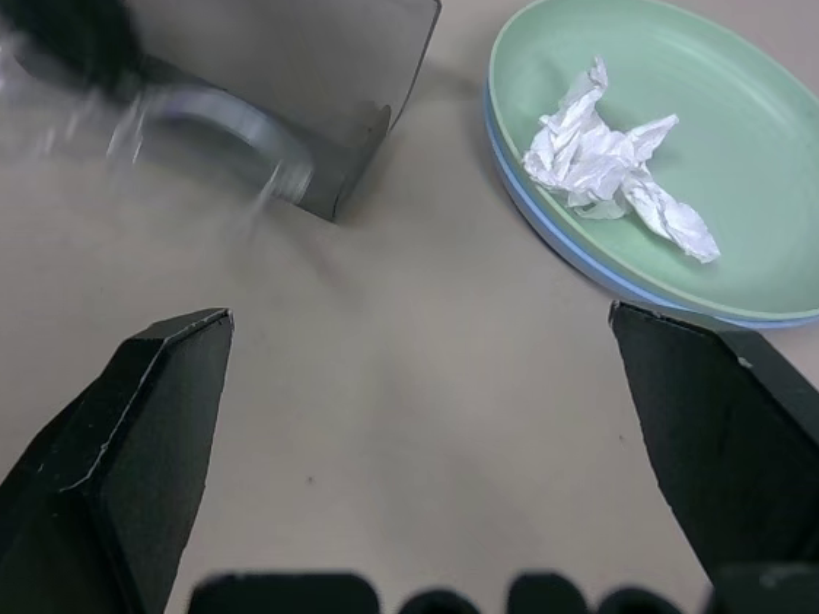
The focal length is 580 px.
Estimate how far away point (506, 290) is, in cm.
18.7
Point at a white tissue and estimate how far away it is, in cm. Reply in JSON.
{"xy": [611, 169], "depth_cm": 18.2}
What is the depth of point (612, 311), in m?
0.10
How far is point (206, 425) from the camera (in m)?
0.09
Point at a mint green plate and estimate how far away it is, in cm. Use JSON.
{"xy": [776, 184], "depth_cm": 23.9}
